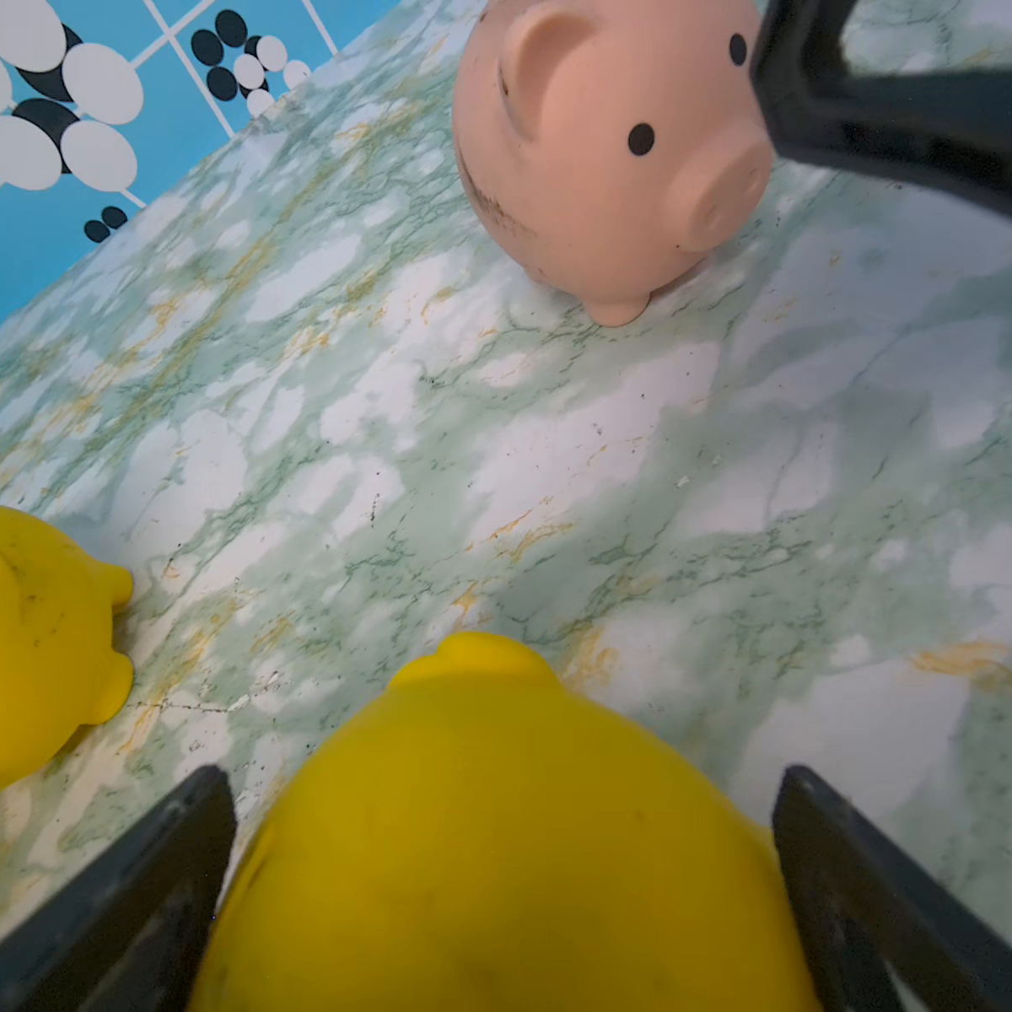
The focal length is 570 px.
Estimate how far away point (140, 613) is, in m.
0.263
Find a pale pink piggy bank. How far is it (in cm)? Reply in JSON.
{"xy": [613, 153], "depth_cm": 16.1}
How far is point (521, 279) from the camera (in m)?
0.254
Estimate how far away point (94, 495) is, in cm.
31.9
